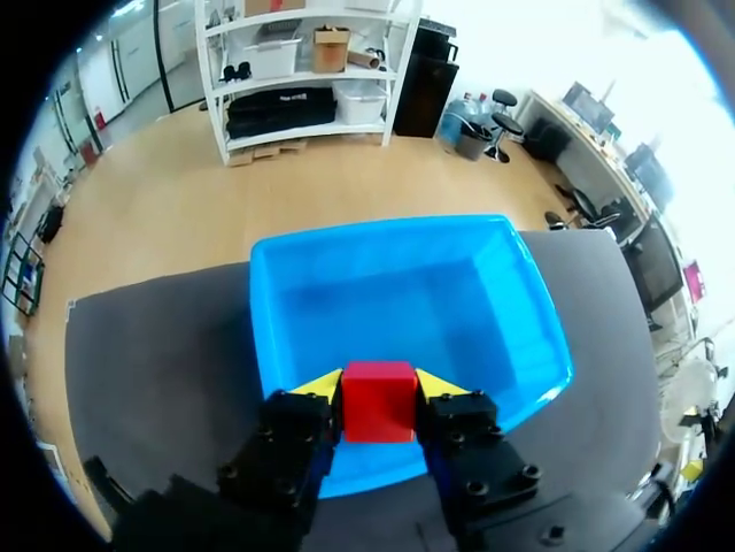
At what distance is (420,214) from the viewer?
4.081ft

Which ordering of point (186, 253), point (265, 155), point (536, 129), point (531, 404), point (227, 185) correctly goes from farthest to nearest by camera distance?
point (536, 129), point (265, 155), point (227, 185), point (186, 253), point (531, 404)

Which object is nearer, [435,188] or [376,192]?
[376,192]

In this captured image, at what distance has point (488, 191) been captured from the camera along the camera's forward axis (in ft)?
4.837

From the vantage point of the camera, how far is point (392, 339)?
0.679 ft

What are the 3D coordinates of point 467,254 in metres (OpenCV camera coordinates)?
(0.094, -0.028, 0.243)

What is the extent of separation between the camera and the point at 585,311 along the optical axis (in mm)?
269

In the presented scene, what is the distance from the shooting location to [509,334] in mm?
217

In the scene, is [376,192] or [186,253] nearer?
[186,253]

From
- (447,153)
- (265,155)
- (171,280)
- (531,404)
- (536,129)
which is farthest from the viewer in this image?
(536,129)

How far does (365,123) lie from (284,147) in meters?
0.554

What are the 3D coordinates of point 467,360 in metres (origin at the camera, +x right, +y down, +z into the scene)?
(0.084, 0.074, 0.209)

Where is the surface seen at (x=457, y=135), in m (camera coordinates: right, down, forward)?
(0.609, -1.126, 1.544)

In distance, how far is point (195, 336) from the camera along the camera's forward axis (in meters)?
0.179

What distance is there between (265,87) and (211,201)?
862 millimetres

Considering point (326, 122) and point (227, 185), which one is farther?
point (326, 122)

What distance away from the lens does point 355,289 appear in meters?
0.218

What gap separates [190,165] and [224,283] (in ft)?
5.805

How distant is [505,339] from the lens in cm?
22.2

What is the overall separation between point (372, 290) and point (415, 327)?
0.051 metres

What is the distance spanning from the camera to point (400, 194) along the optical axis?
50.81 inches

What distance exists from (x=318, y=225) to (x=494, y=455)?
1.148m

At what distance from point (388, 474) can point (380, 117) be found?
5.672ft
